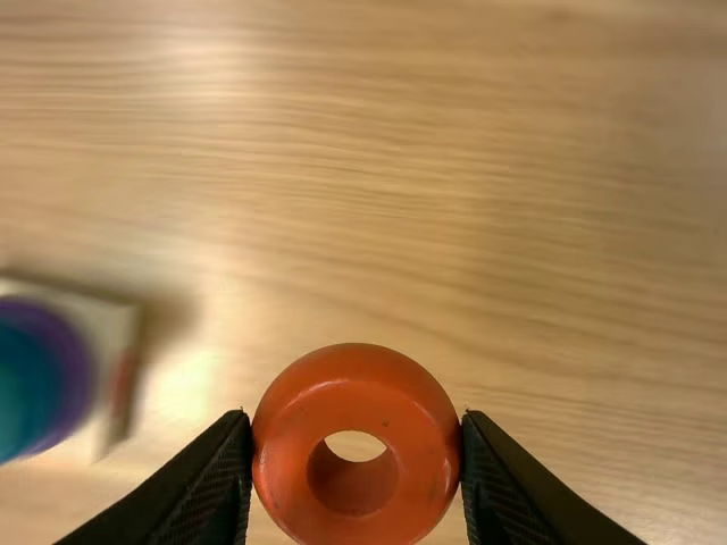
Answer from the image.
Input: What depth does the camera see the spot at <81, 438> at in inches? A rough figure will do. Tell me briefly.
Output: Estimated at 9 in.
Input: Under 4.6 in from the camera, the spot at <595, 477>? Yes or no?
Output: no
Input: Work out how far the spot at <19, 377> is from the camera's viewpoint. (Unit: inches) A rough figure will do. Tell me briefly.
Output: That's 7 in.
